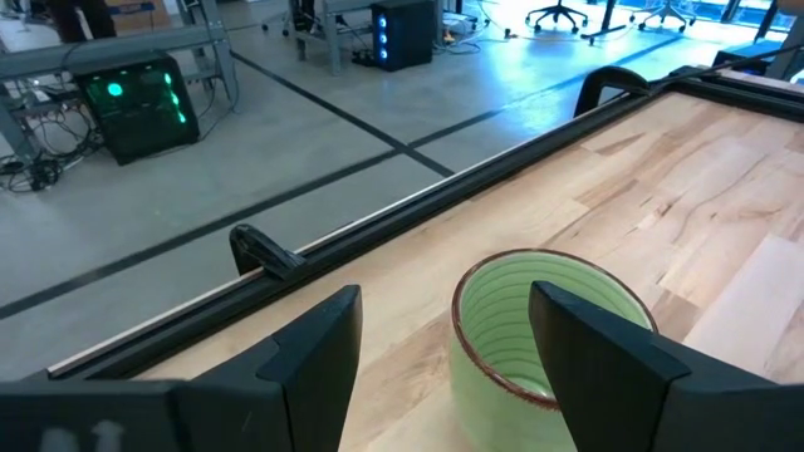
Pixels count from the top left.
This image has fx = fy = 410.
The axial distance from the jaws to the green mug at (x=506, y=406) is 0.032m.
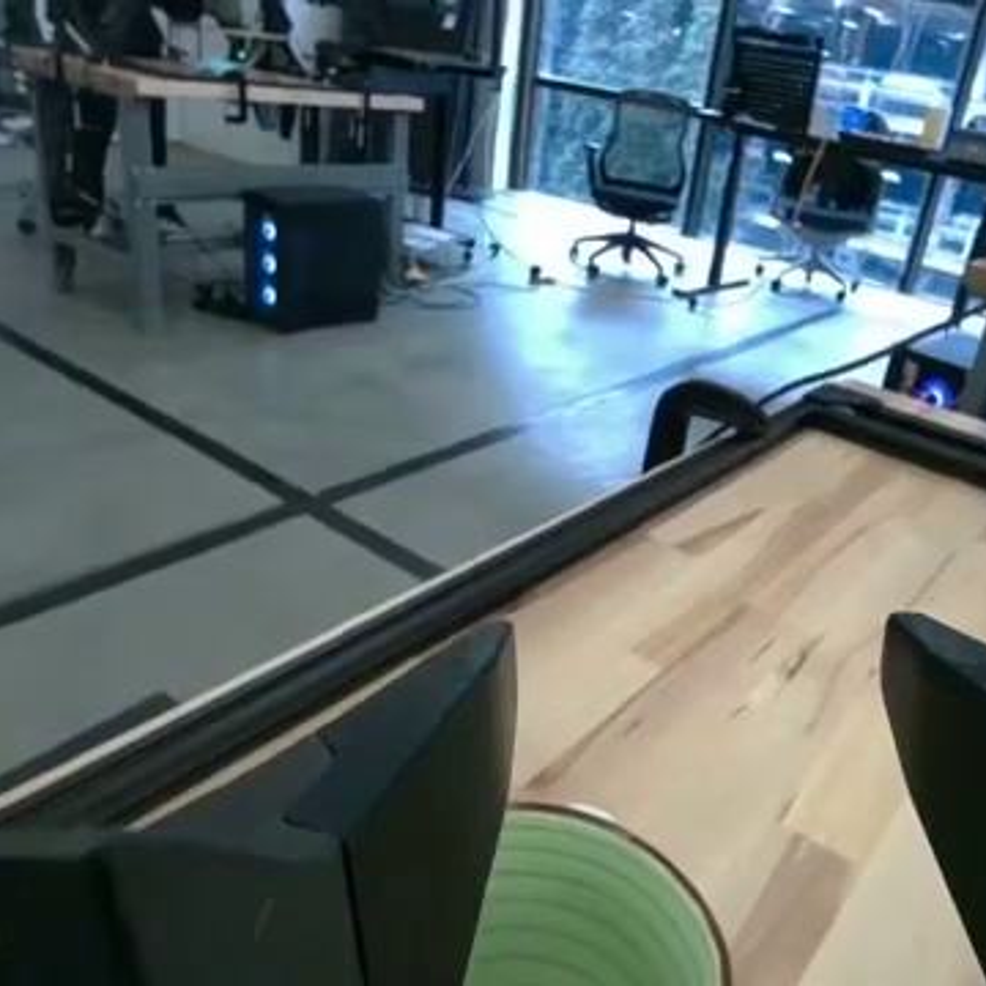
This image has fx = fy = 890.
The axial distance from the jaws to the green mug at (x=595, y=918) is 0.070m.
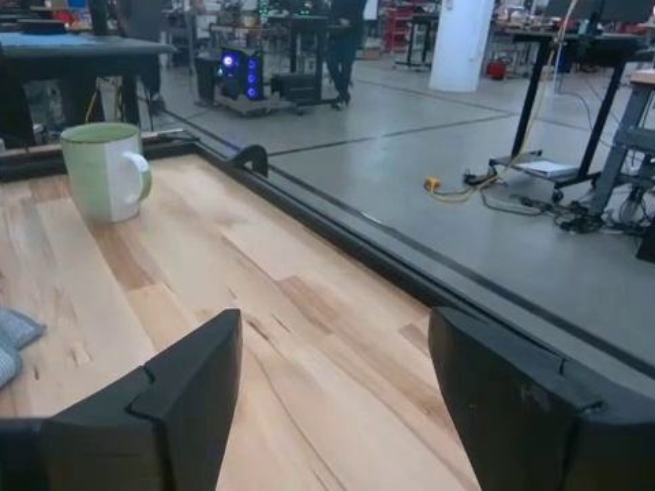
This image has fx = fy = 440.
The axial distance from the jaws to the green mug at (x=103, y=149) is 0.392m.
